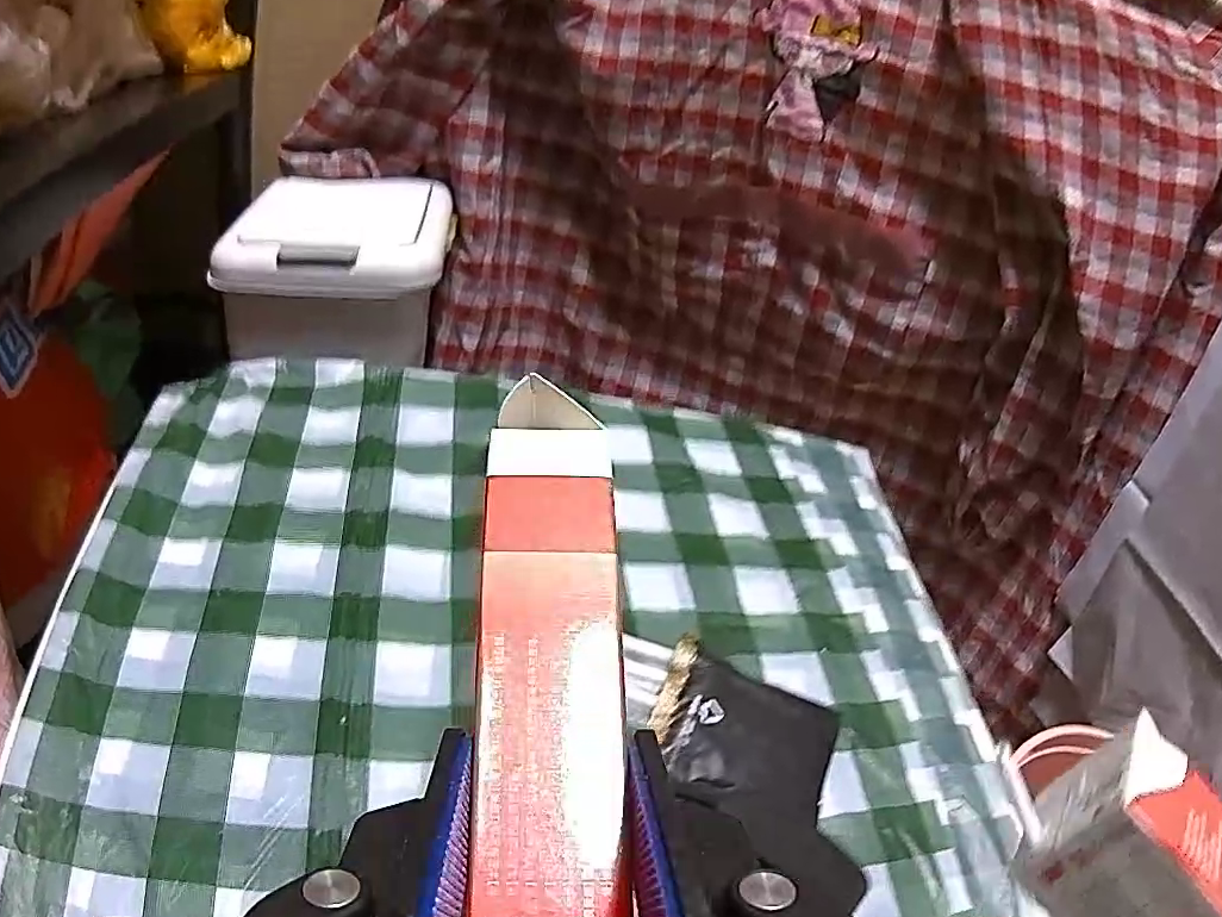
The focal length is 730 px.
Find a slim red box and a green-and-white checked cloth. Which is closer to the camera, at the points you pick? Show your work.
Slim red box: at (548, 906), depth ≈ 10.1 cm
Green-and-white checked cloth: at (256, 648), depth ≈ 29.9 cm
Depths: 10.1 < 29.9
Answer: slim red box
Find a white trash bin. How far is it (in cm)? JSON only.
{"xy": [329, 267], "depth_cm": 51.6}
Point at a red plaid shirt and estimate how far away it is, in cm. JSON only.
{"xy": [978, 278], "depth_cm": 53.2}
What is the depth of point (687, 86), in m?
0.569
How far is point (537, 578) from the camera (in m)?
0.130
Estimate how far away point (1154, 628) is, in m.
0.439
